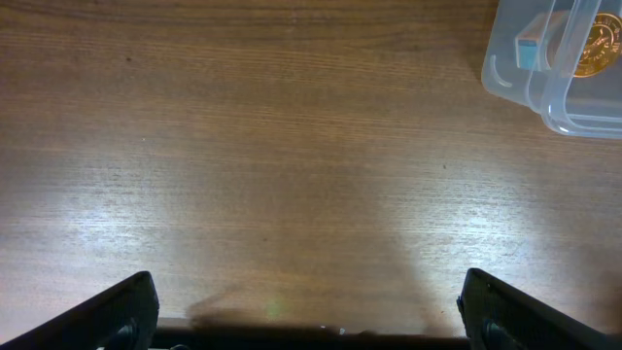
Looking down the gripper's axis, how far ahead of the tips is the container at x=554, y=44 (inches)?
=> About 4.4 in along the axis.
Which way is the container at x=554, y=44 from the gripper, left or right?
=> The answer is right.
